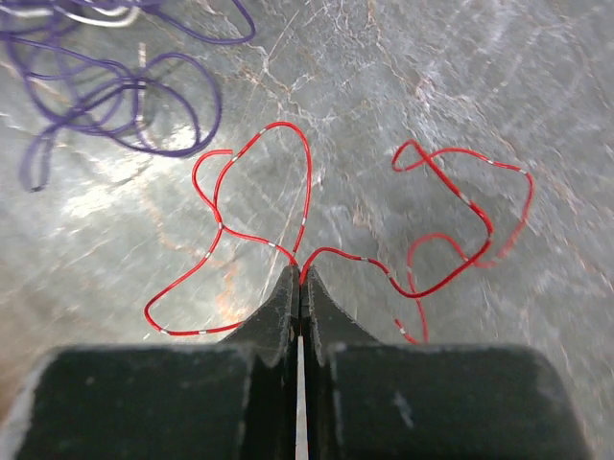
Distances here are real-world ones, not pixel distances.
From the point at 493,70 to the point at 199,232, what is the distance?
0.531 ft

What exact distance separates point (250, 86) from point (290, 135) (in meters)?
0.029

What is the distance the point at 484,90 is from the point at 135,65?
165 millimetres

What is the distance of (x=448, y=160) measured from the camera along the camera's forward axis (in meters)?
0.183

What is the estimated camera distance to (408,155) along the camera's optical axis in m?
0.182

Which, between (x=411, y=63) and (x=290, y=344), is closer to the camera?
(x=290, y=344)

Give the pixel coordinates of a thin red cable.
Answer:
[460, 196]

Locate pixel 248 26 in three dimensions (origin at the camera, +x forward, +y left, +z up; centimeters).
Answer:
(17.2, 2.6, 9.4)

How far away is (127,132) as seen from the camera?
0.179 metres

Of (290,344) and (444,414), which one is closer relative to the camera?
(444,414)

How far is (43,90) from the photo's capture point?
175 millimetres

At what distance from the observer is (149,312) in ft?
0.635

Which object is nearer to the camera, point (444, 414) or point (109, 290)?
point (444, 414)

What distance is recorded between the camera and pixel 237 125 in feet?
0.587

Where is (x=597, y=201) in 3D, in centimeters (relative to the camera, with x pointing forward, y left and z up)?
(18.7, -14.7, 1.5)

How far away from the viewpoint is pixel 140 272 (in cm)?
19.0

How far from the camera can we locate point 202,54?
173 mm

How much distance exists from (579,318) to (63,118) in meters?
0.281
